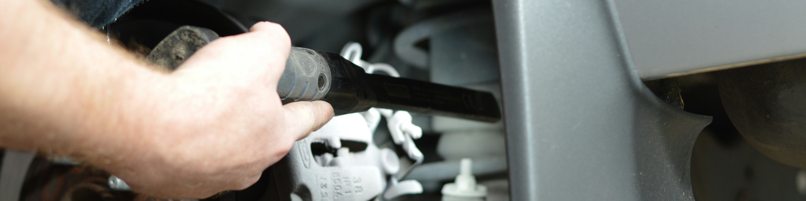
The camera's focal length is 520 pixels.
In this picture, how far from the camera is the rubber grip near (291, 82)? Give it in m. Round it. The depth is 0.37 m.
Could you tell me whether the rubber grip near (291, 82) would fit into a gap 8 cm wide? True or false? True
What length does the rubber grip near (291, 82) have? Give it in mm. It's 125 mm long.
